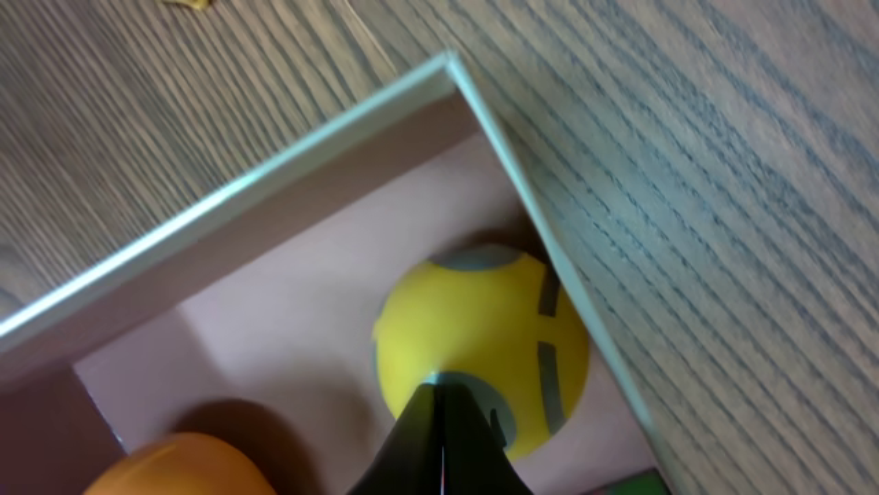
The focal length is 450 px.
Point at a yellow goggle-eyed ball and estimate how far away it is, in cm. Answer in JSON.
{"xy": [481, 329], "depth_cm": 10.5}
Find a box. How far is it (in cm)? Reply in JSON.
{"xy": [224, 314], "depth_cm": 16.7}
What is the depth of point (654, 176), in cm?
14.1
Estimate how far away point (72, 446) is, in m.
0.166
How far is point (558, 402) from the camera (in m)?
0.112
